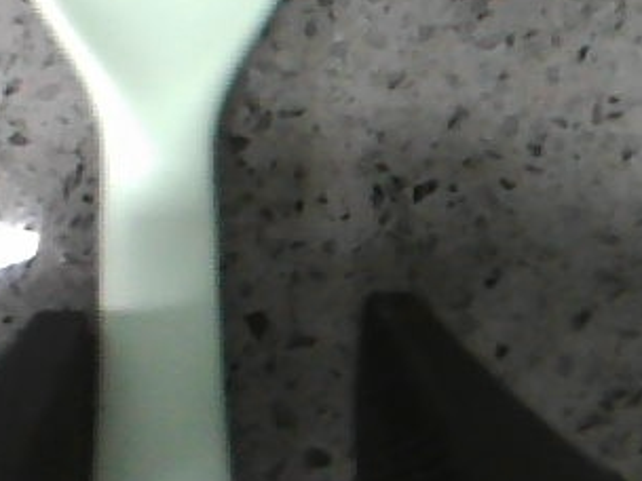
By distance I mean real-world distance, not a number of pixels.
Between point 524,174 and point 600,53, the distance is 1.7cm.
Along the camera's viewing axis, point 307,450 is 13.3cm out.
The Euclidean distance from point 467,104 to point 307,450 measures 4.6cm.
